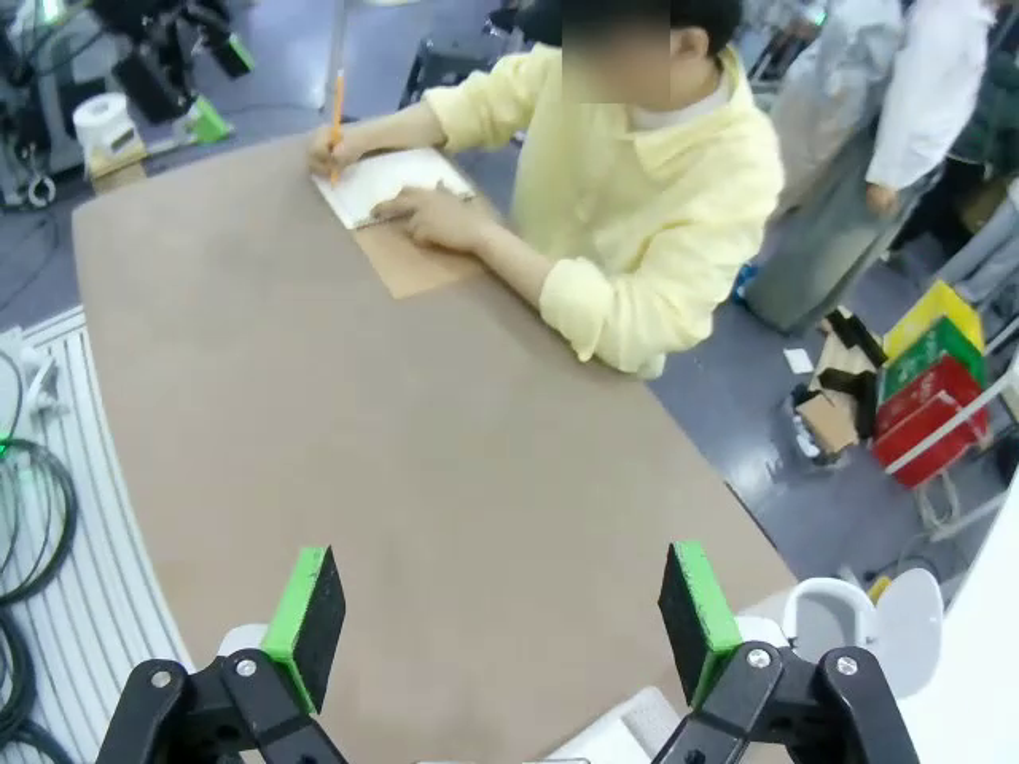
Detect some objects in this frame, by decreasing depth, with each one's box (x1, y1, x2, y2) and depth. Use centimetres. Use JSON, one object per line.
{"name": "white paper", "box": [783, 349, 814, 374], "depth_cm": 223.0}
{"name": "yellow box", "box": [884, 280, 986, 361], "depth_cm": 217.1}
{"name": "green box", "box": [879, 317, 987, 403], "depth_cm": 195.5}
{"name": "cardboard box", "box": [796, 392, 858, 455], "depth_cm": 186.0}
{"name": "red box", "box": [873, 355, 989, 489], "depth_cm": 174.0}
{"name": "cardboard box", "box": [86, 138, 148, 194], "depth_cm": 146.4}
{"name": "white tape roll", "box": [73, 92, 139, 158], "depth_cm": 136.7}

